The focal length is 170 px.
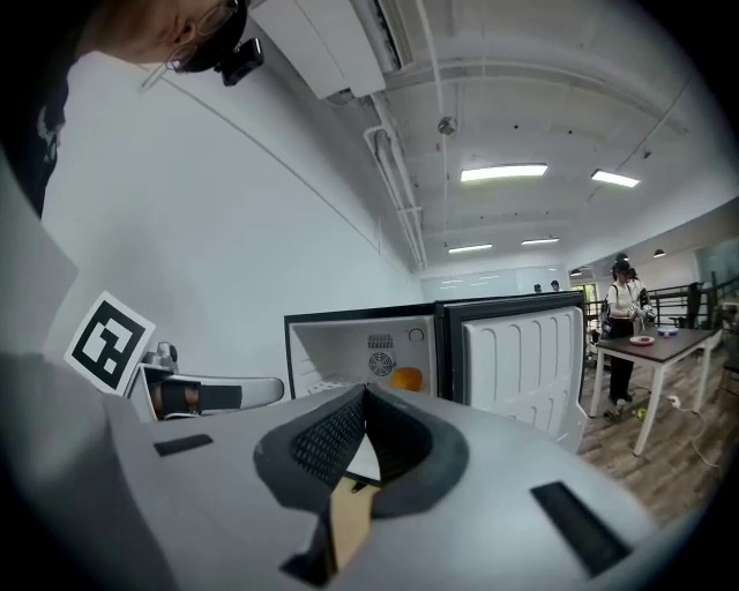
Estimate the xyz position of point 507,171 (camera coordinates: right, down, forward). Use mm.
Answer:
(1662, -1508, 1504)

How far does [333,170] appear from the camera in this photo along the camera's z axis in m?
1.322

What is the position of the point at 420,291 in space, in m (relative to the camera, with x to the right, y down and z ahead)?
(1.485, -0.131, 4.955)

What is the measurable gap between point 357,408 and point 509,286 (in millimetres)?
5425

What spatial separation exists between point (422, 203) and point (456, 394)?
12.549 feet

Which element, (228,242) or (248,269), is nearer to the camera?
(228,242)

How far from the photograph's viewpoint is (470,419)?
0.062 meters

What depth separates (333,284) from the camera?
1225mm

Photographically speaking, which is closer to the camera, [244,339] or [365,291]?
[244,339]

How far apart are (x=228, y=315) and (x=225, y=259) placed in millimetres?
210

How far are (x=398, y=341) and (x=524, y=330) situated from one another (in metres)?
0.341

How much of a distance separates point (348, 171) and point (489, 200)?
3.066 metres

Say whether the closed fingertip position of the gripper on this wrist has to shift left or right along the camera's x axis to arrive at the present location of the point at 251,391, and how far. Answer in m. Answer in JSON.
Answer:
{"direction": "left", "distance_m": 0.094}

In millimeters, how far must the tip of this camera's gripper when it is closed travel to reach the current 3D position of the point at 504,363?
283

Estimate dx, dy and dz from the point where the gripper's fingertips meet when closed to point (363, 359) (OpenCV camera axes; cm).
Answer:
(-1.6, 16.1, 45.7)

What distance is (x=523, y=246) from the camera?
388.9cm

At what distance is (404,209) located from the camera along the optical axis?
2.326 meters

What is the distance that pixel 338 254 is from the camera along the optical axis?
1350mm

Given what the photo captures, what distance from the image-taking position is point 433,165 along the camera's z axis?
2.322m

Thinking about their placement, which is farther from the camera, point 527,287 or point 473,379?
point 527,287

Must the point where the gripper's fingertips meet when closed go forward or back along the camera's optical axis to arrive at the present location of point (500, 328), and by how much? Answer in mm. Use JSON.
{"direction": "forward", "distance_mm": 145}

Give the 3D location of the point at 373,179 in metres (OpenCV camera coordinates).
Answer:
(0.054, -1.744, 2.320)

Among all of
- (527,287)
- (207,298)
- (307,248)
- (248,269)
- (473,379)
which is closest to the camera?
(473,379)

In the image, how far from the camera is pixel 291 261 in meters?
0.864

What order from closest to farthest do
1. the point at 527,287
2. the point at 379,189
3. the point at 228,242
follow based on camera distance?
the point at 228,242, the point at 379,189, the point at 527,287

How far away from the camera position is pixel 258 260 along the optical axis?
67.1 cm

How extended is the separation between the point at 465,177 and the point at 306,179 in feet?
6.166
